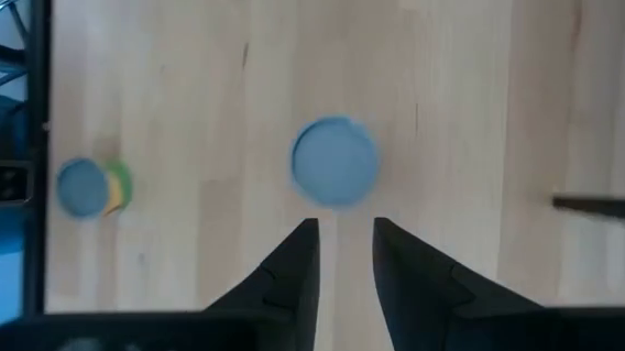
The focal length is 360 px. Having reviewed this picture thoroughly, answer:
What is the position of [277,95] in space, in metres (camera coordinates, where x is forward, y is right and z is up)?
(0.338, -0.033, 0.077)

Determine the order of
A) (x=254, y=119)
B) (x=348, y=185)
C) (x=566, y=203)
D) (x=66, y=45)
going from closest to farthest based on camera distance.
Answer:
(x=348, y=185) < (x=566, y=203) < (x=254, y=119) < (x=66, y=45)

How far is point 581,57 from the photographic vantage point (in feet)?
0.927

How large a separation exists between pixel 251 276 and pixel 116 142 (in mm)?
373

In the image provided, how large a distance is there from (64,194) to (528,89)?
1.464 feet

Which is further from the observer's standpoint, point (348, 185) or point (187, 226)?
point (187, 226)

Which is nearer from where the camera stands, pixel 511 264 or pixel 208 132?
pixel 511 264

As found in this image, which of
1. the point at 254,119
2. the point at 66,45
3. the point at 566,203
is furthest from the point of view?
the point at 66,45

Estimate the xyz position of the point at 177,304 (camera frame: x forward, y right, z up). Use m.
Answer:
(0.365, -0.140, -0.133)

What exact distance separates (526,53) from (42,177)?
0.506 metres

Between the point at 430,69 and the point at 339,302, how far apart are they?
225 mm

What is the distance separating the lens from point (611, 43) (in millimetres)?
278

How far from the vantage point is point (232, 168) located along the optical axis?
1.146 ft

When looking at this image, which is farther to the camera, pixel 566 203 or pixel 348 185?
pixel 566 203

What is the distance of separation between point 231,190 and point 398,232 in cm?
27.5

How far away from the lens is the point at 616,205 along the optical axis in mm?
277

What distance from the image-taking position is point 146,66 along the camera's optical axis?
369mm

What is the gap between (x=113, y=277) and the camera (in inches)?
15.01

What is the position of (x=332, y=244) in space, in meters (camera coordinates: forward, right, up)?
(0.329, 0.019, -0.064)

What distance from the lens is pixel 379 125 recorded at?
1.045ft

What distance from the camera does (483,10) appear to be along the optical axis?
29.8cm

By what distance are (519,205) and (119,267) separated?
0.399 metres

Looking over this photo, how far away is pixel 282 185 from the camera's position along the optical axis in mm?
339
